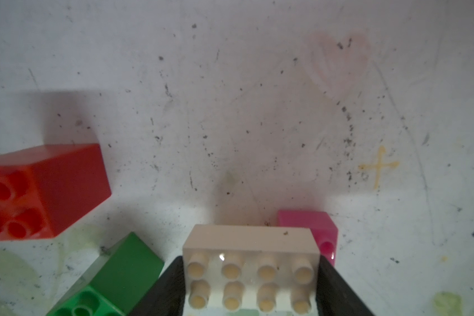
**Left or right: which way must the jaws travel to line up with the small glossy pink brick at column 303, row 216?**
Right, no doubt.

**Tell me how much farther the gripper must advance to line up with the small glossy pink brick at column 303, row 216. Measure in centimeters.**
Around 3.0 cm forward.

